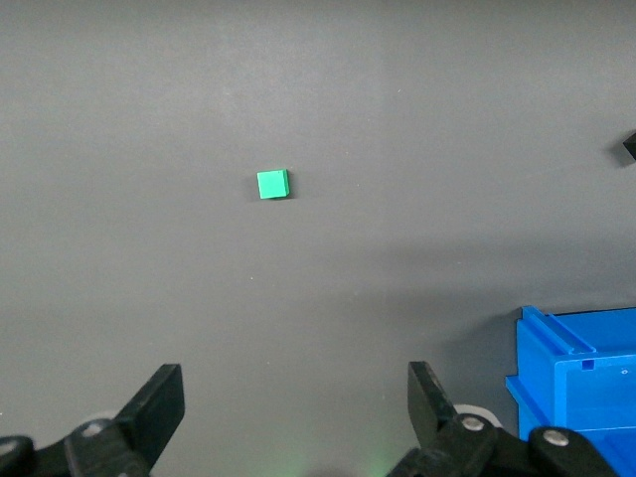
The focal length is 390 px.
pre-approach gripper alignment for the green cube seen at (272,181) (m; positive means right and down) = [-0.056, -0.114]
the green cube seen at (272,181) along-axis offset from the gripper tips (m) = 0.370
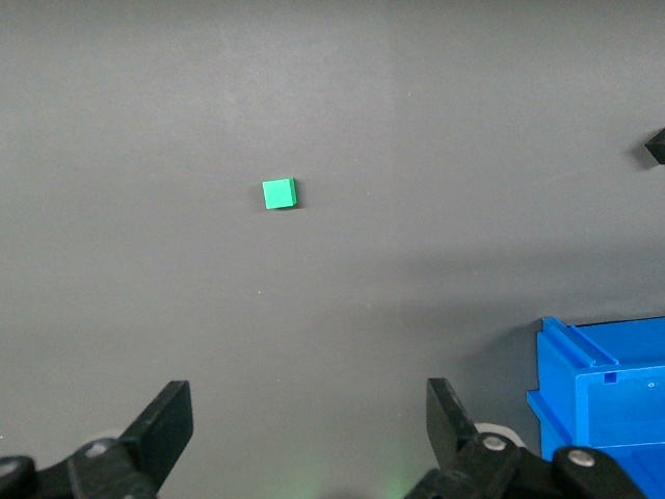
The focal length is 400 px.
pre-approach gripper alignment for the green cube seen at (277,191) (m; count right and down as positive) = [-0.065, -0.111]
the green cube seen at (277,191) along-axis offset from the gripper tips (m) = 0.371
